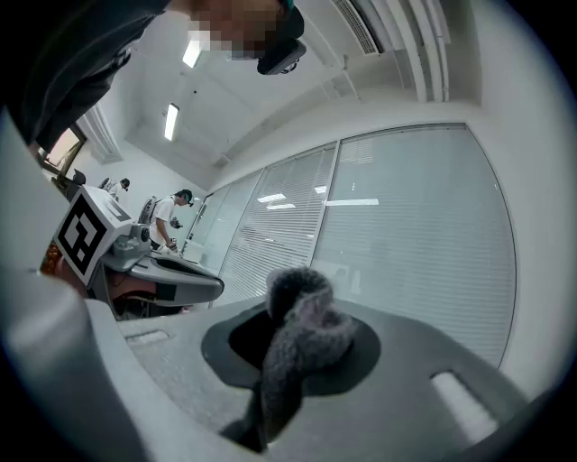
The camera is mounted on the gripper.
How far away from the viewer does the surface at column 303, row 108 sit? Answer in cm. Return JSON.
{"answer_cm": 181.2}
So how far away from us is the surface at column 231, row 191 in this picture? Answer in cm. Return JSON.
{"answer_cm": 234.1}
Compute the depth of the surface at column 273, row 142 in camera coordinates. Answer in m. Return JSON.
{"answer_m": 2.082}
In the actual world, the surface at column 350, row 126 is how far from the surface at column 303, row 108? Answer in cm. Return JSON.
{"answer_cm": 124.2}
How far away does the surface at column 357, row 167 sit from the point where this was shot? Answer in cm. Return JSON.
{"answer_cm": 89.7}
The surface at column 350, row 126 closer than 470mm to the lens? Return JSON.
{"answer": false}
